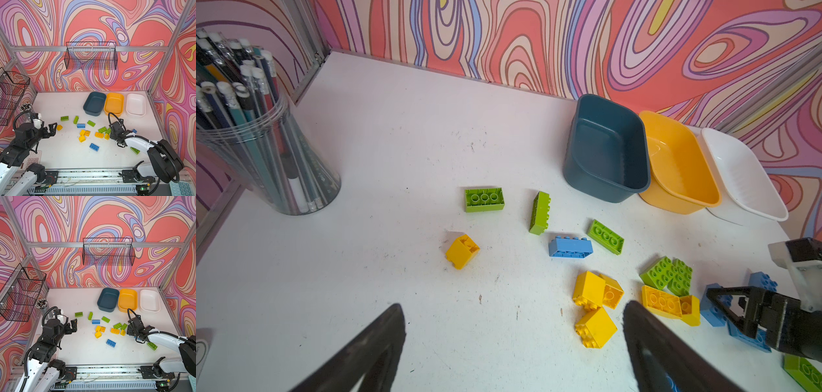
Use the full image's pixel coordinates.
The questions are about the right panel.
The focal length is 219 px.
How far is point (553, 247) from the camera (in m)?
0.35
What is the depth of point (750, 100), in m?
0.69
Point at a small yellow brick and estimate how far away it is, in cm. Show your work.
Pixel: (462, 250)
Endpoints: (451, 261), (472, 240)
Span in the image = √((472 − 451)² + (261 − 240)²) = 30 px
Actual span ≈ 4.2 cm
Depth = focal length × actual span / span in the image = 219 × 4.2 / 30 = 30.7 cm
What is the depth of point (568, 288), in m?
0.35
